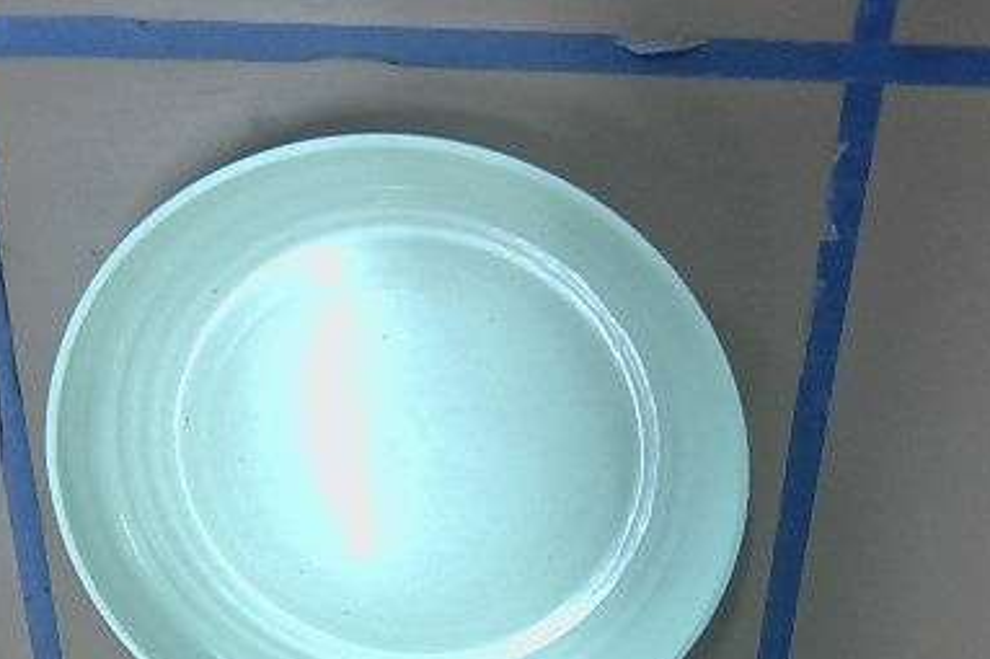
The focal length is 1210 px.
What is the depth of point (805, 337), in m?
0.339
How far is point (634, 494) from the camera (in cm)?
35.3
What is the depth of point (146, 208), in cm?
33.4
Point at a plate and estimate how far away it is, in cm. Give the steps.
Position in the image: (399, 435)
Opposite edges: (47, 454), (745, 454)
Apparent size = 745 − 47 = 698 px
Physical size ≈ 19.5 cm
Distance = focal length × physical size ÷ apparent size = 1210 × 19.5 ÷ 698 = 33.8 cm
